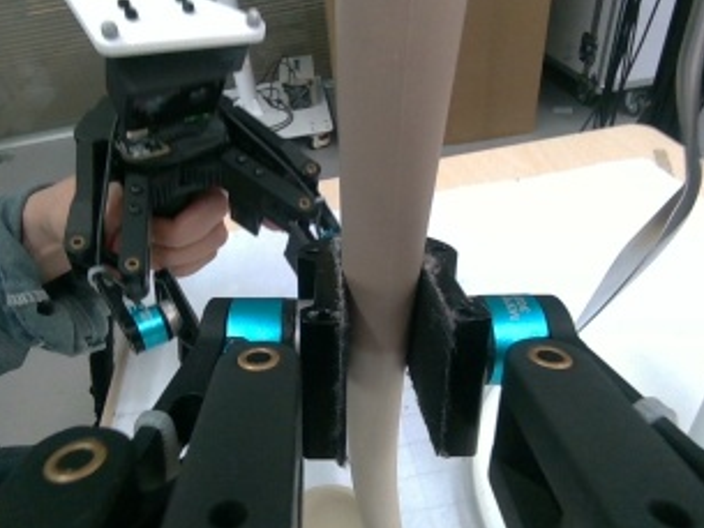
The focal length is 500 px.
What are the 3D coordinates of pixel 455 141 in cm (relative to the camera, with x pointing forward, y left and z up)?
(196.9, -39.9, 47.5)

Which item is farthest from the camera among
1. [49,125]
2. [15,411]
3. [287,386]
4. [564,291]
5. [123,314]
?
[49,125]

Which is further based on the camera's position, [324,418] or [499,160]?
[499,160]

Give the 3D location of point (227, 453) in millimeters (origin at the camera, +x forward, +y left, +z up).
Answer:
(52, 13, -20)

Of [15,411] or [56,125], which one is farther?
[56,125]

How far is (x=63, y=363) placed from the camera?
4.219ft

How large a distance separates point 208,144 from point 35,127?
2752 millimetres

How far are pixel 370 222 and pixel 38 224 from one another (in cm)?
32.2

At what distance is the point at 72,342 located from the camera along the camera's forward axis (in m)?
0.346

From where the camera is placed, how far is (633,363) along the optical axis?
0.319m

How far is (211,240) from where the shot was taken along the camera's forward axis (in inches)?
10.95

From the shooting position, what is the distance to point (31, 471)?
50 millimetres

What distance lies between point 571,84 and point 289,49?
125.8 cm

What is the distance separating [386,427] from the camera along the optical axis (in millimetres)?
120

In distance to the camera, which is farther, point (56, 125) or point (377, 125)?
point (56, 125)

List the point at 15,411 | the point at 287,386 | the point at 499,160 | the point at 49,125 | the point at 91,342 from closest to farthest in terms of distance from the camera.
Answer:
the point at 287,386, the point at 91,342, the point at 499,160, the point at 15,411, the point at 49,125

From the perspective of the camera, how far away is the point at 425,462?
0.957 feet

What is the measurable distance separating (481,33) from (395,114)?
74.17 inches

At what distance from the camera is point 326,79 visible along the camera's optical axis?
2.314 m

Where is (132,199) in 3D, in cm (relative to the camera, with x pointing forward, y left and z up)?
(19.9, 8.9, 2.6)

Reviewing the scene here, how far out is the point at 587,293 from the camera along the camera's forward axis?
1.258 ft

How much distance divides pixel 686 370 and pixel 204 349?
0.326m
